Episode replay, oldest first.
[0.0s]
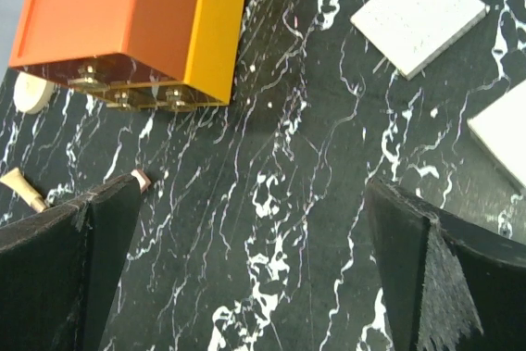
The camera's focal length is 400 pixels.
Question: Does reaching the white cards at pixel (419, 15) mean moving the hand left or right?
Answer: right

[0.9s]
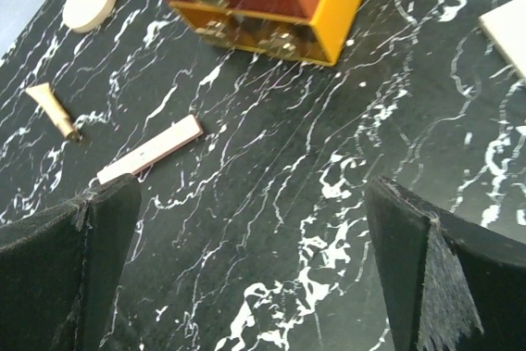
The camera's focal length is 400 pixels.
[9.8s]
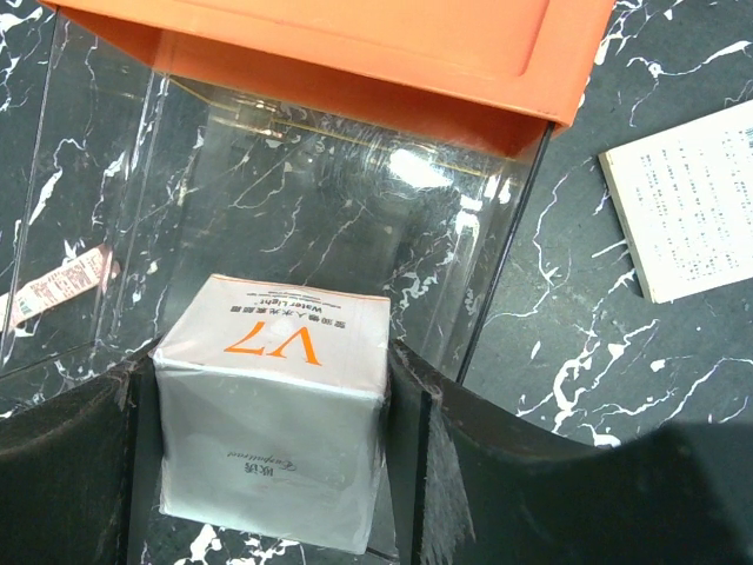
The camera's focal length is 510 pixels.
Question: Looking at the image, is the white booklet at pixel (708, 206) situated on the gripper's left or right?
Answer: right

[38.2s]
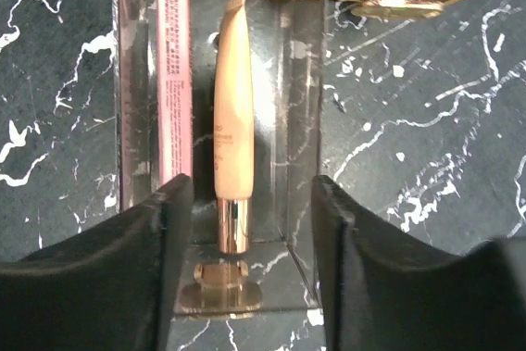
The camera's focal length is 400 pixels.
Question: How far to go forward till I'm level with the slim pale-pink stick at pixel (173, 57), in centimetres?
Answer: approximately 5.7 centimeters

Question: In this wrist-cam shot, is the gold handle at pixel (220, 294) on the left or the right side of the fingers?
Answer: left

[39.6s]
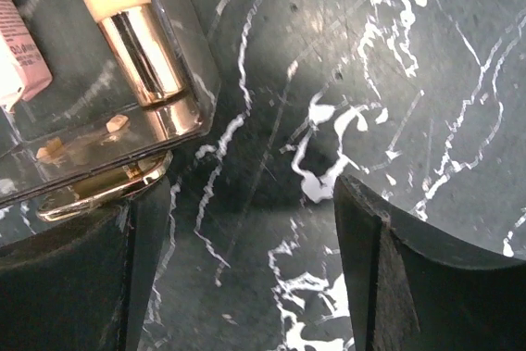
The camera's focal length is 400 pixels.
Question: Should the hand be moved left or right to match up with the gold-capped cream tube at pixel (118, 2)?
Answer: left

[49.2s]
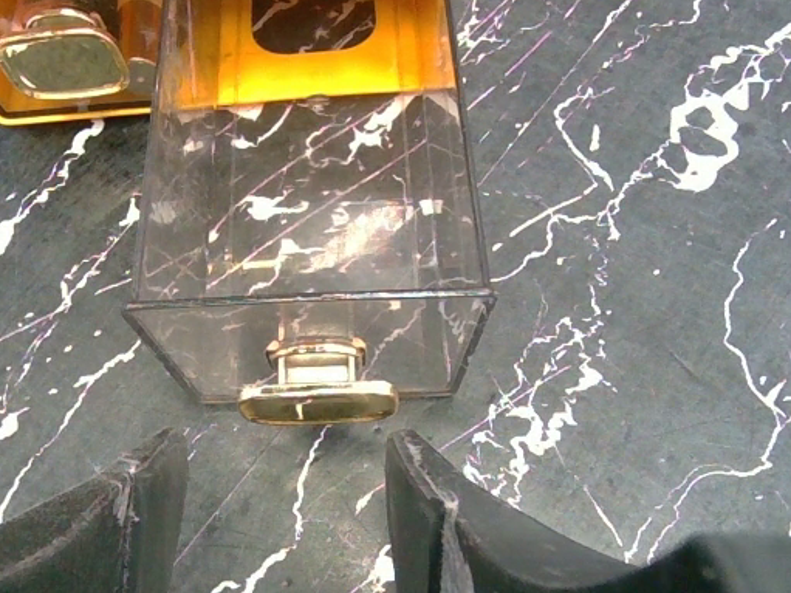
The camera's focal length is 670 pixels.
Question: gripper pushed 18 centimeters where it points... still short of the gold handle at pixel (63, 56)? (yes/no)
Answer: no

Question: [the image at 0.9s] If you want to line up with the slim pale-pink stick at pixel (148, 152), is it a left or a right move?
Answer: left

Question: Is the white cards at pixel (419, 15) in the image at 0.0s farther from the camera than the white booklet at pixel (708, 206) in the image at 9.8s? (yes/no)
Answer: yes

